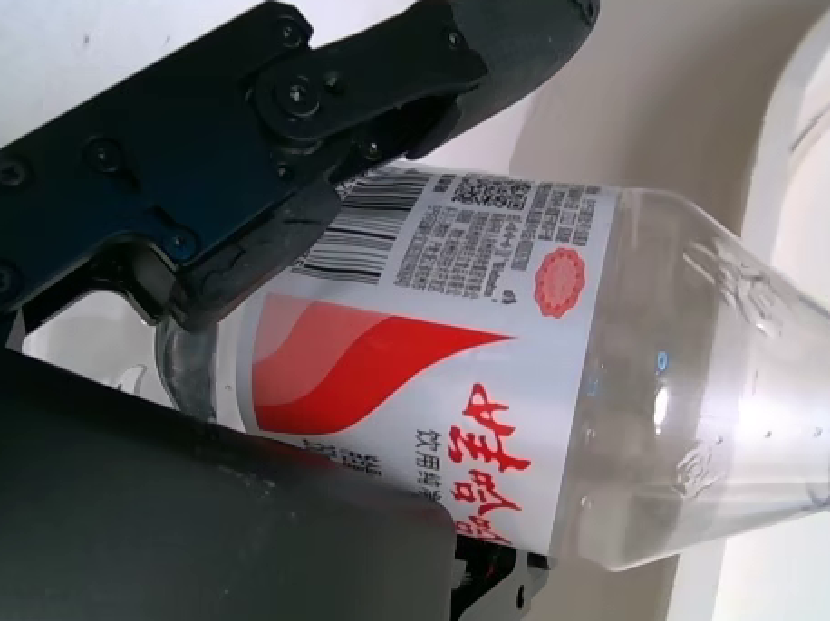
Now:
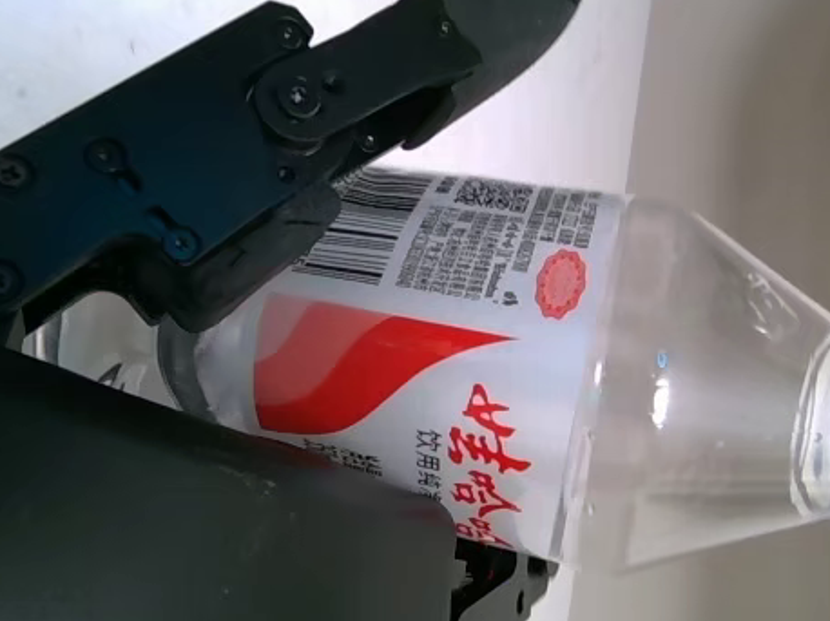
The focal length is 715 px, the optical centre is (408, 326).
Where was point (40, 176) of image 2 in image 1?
on the gripper
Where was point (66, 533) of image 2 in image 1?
on the gripper
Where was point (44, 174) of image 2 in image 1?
on the gripper
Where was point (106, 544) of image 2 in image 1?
on the gripper
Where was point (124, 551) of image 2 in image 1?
on the gripper
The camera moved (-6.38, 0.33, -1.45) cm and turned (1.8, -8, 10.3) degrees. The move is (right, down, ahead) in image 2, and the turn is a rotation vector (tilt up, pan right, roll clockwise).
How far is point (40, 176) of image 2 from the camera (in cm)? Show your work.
Match in image 1: it moves with the camera, so can't triangulate
Estimated depth ≈ 7.0 cm
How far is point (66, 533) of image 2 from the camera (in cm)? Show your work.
Match in image 1: it moves with the camera, so can't triangulate
Estimated depth ≈ 5.6 cm
